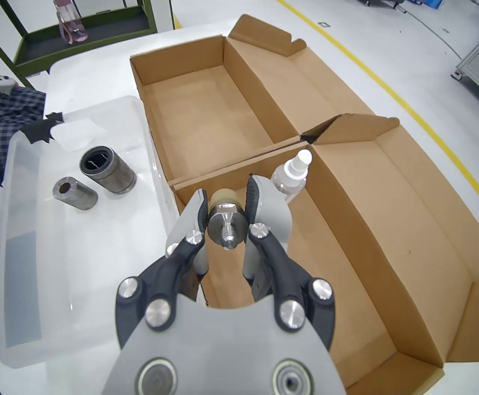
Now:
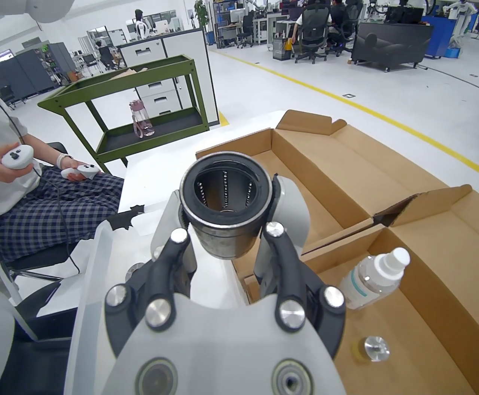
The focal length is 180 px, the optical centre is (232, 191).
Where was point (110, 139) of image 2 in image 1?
[31, 46]
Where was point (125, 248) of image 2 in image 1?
[54, 165]
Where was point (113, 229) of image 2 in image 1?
[31, 142]
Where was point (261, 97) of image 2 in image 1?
[228, 8]
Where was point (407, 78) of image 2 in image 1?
[384, 18]
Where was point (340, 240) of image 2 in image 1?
[267, 153]
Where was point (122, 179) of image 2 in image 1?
[45, 94]
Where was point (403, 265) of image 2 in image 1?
[306, 164]
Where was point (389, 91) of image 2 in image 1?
[365, 28]
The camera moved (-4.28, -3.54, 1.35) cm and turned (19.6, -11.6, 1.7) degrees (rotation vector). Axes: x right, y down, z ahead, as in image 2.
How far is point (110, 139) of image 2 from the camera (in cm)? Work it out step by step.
Same point in image 1: (31, 46)
Lens distortion: too large to triangulate
Depth ≈ 110.3 cm
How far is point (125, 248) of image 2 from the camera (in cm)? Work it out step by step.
Same point in image 1: (54, 165)
Lens distortion: too large to triangulate
Depth ≈ 36.1 cm
